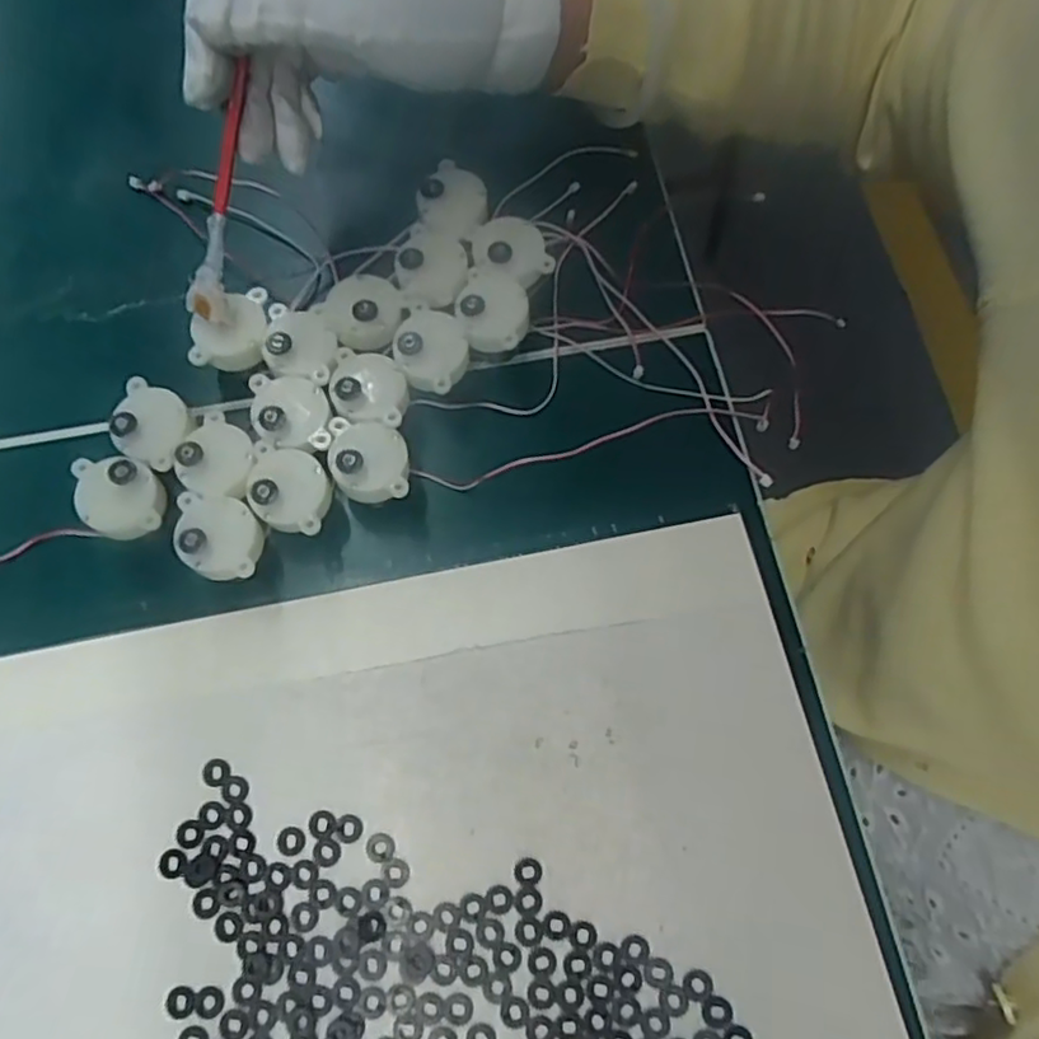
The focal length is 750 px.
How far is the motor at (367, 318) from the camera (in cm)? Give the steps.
Opposite edges: (319, 307), (405, 307)
Actual size ≈ 3.8 cm
Apparent size = 405 − 319 = 86 px
Depth = focal length × actual size / apparent size = 750 × 3.8 / 86 = 33.1 cm
